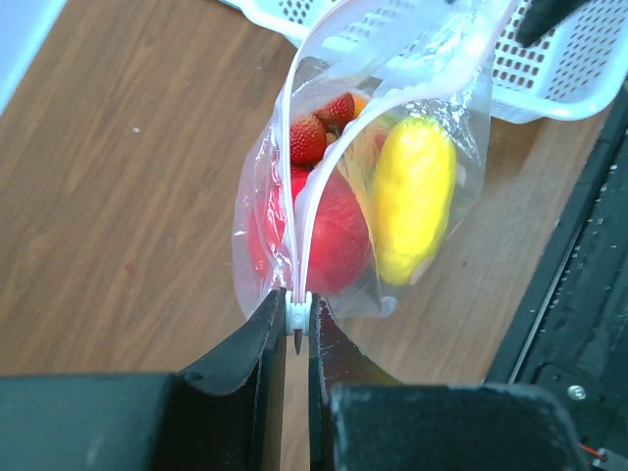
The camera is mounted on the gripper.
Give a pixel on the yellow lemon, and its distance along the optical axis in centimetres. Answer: (412,196), 23.4 cm
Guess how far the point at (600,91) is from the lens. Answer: About 29.9 cm
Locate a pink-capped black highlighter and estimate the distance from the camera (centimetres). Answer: No pink-capped black highlighter in this image
